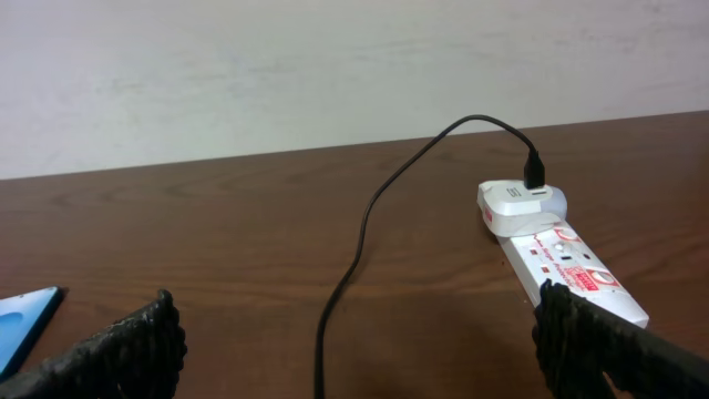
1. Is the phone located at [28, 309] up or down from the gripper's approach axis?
down
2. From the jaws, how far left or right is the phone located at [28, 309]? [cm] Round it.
32 cm left
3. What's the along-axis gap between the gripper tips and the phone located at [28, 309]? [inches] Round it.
8 in
